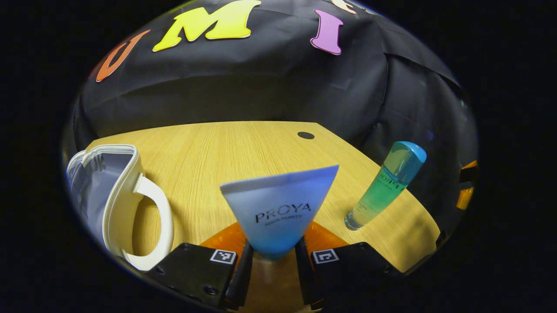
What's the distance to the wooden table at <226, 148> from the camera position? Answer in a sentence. Seen from the camera, the wooden table at <226, 148> lies at a depth of 28.0 centimeters.
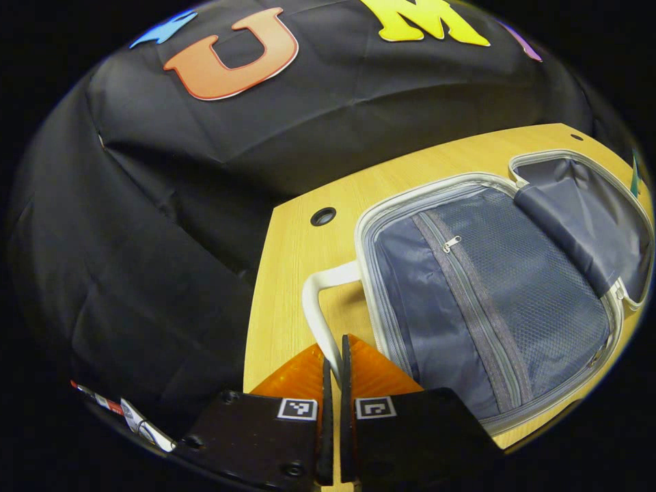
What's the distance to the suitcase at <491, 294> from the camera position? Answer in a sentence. Seen from the camera, the suitcase at <491, 294> lies at a depth of 13.5 centimeters.
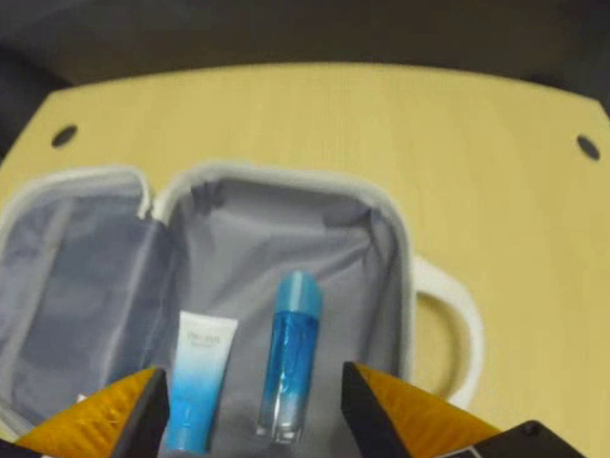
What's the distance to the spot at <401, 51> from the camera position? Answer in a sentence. Seen from the camera, the spot at <401, 51> lies at a depth of 60.4 centimeters.
